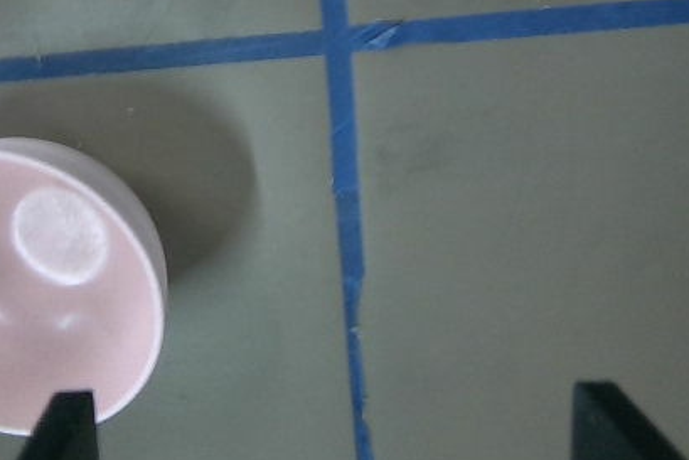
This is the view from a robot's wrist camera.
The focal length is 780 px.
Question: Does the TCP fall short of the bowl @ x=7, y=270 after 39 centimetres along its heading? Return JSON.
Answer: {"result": false}

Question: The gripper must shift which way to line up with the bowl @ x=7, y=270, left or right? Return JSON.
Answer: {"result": "left"}

